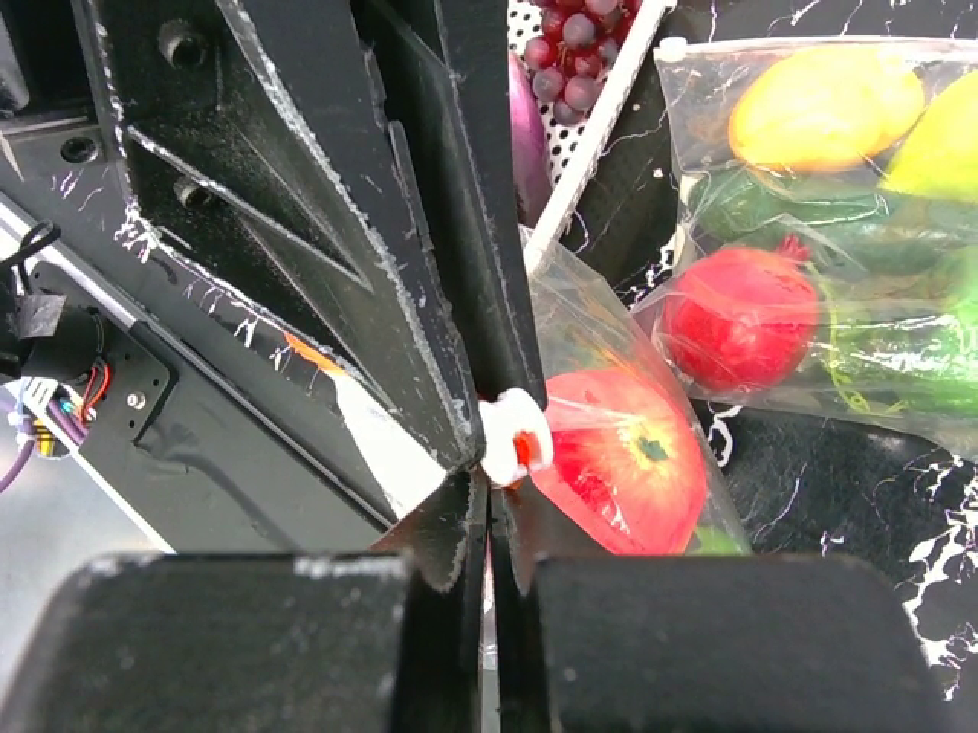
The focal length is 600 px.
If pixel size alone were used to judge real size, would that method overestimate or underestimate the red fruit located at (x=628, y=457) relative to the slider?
underestimate

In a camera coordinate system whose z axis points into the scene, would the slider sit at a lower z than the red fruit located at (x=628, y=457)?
yes

